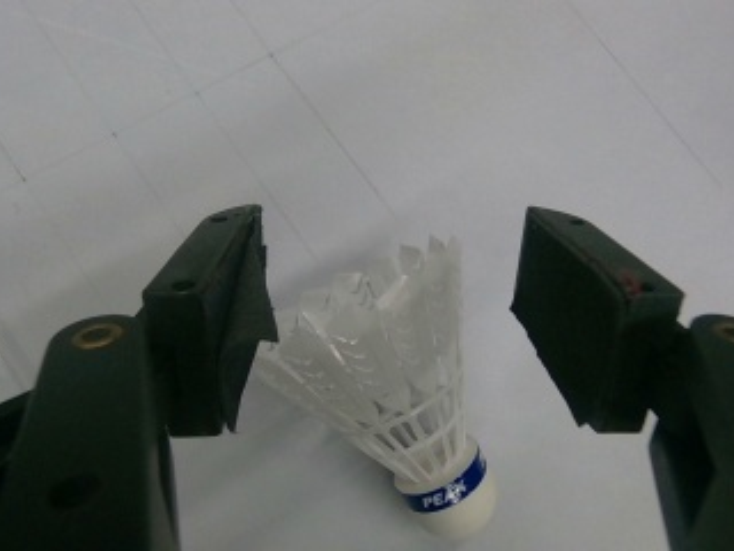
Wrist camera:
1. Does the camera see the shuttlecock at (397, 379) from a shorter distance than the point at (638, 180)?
yes
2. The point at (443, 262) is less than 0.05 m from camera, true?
no
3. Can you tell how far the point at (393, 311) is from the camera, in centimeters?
about 11.2 cm
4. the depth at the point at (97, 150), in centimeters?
about 16.0 cm
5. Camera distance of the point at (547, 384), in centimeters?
about 16.7 cm
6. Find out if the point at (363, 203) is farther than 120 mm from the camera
yes
